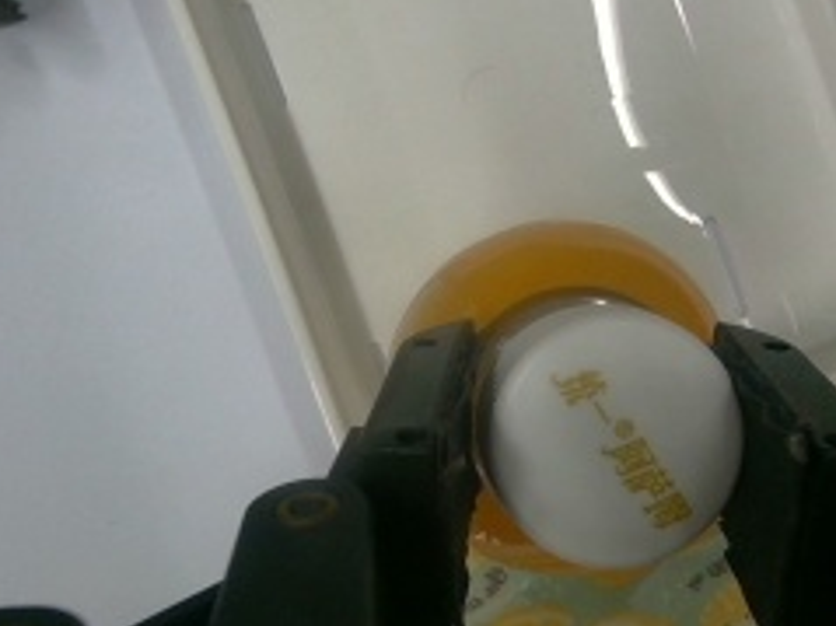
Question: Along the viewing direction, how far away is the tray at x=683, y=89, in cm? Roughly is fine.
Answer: 25 centimetres

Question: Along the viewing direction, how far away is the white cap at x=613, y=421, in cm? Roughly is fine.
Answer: 9 centimetres

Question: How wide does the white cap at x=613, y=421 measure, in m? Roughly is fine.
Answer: 0.03 metres

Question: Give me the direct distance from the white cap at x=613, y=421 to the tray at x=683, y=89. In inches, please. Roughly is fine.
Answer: 8 inches

